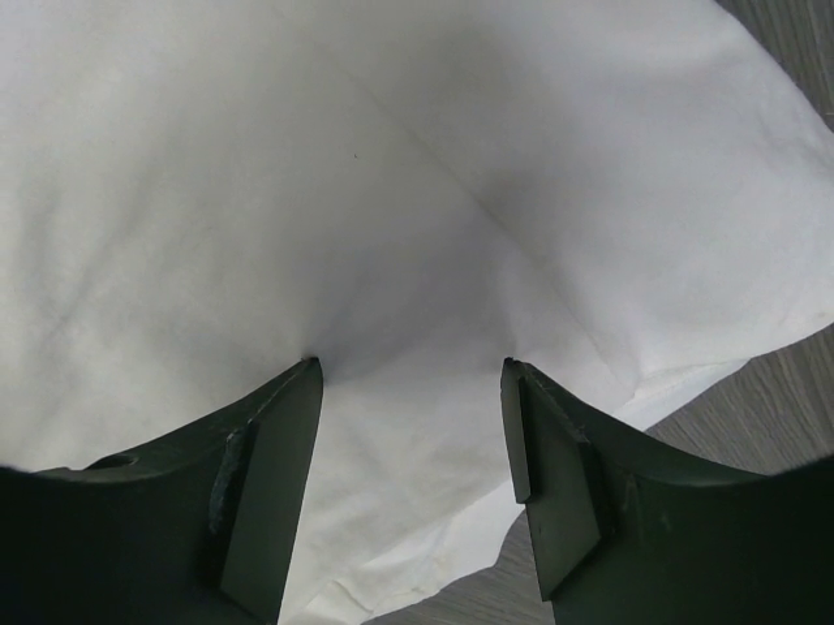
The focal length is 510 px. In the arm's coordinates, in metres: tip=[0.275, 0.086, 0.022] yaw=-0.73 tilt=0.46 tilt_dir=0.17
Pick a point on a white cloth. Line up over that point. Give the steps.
White cloth: at (409, 192)
Spot straight below the gripper: (405, 364)
Error right in the picture ≈ 0.004 m
Error up in the picture ≈ 0.051 m
Picture right, in the arm's axes = (cos(yaw), sin(yaw)) = (cos(-0.73), sin(-0.73)) = (0.745, -0.667)
Picture up, in the arm's axes = (-sin(yaw), cos(yaw)) = (0.667, 0.745)
Move = error right · picture right + error up · picture up = 0.004 · (0.745, -0.667) + 0.051 · (0.667, 0.745) = (0.037, 0.035) m
Goal = tip + move = (0.275, 0.086) + (0.037, 0.035) = (0.312, 0.121) m
Length of the move = √(0.037² + 0.035²) = 0.051 m
Already lined up (within 0.02 m)? 0.051 ≥ 0.02, so no
